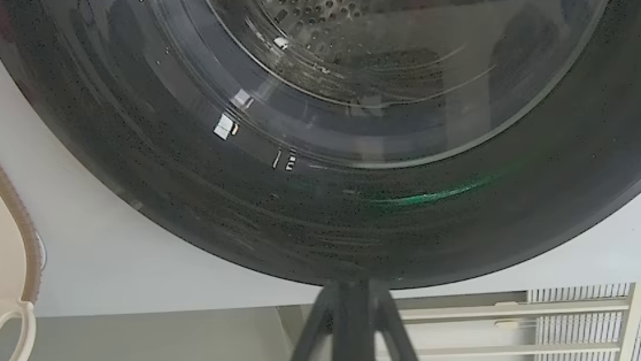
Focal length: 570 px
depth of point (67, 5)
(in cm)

37.2 centimetres

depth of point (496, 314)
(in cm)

157.9 centimetres

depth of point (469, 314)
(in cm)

156.6 centimetres

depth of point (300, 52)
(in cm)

43.8 centimetres

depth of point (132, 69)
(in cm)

39.9 centimetres

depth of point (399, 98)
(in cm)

43.2 centimetres

